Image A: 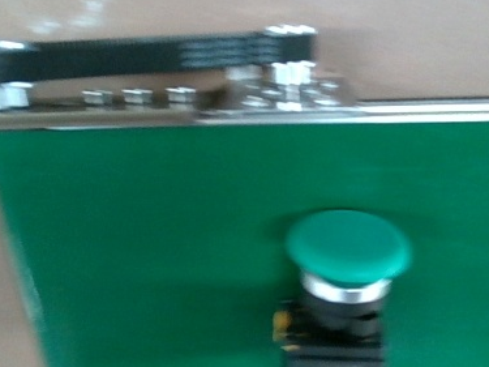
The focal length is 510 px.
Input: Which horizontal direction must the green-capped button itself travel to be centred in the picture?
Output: Left.
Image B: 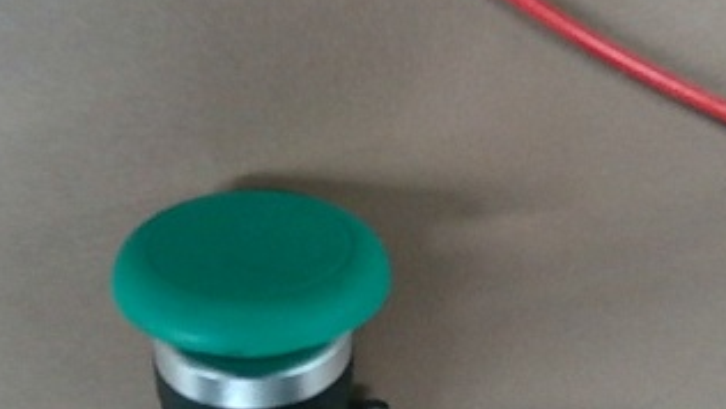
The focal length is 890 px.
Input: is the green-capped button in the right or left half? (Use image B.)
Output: Left.
